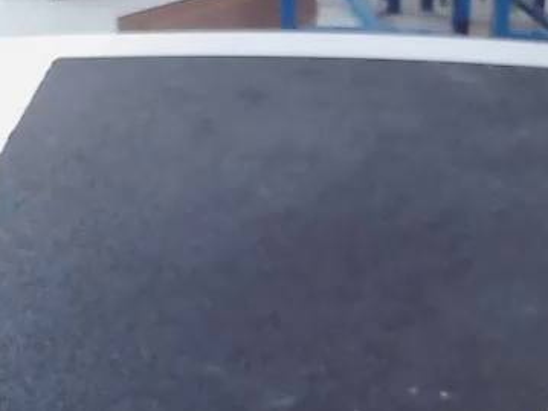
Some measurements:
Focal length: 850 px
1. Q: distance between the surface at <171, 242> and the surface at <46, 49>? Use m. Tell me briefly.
Around 0.505 metres.
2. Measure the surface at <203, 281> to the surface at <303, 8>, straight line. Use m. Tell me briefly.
It comes to 2.864 metres.
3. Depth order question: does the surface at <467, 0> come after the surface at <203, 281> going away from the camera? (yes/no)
Yes.
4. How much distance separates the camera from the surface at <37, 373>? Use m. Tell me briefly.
Somewhere near 0.423 metres.
